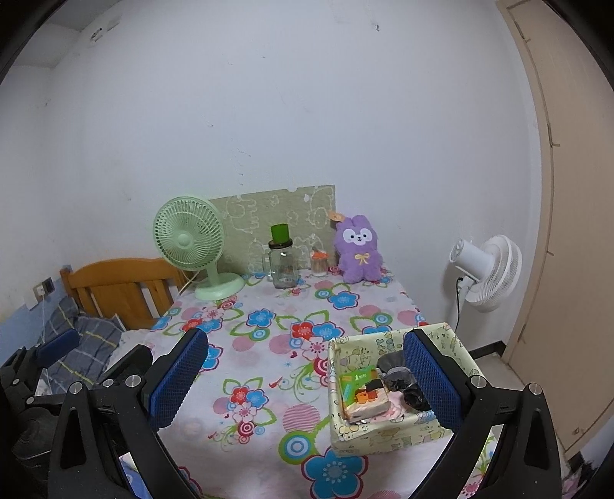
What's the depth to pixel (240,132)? Roughly 677 mm.
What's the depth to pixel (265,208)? Roughly 775 mm.
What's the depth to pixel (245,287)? Roughly 754 mm.
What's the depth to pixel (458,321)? Roughly 754 mm.
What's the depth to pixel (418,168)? Roughly 718 mm.
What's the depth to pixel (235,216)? Roughly 784 mm.
